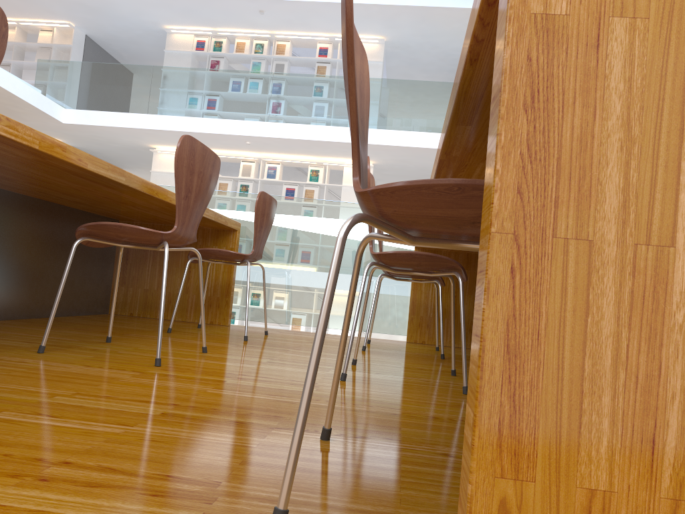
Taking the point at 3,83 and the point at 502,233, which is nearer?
the point at 502,233

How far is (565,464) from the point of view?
0.36 metres

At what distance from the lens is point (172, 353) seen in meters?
2.03

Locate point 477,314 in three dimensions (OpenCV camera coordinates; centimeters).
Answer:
(9, 4, 40)

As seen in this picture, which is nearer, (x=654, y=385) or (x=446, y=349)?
(x=654, y=385)

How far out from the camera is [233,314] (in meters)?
3.56

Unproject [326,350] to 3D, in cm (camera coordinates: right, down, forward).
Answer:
(-7, 41, 260)

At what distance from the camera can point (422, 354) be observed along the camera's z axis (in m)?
2.83

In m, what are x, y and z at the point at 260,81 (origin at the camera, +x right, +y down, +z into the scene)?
(-1.19, -2.54, 8.61)

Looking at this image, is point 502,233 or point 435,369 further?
point 435,369

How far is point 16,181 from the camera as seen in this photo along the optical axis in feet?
7.29

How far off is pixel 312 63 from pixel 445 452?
31.3 feet

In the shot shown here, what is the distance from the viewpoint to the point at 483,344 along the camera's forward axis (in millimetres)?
370

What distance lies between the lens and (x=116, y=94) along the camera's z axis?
8.82 m

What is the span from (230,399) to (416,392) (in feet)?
1.89

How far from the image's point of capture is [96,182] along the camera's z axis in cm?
204

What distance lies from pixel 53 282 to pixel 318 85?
20.5 ft

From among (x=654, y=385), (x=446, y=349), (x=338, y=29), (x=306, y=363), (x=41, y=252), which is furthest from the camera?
(x=338, y=29)

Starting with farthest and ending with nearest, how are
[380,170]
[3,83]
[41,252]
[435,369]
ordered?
[380,170] → [3,83] → [41,252] → [435,369]

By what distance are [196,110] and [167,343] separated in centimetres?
698

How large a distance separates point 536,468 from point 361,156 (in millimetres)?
588

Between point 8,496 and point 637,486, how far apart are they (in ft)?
2.13

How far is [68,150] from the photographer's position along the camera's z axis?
169 cm
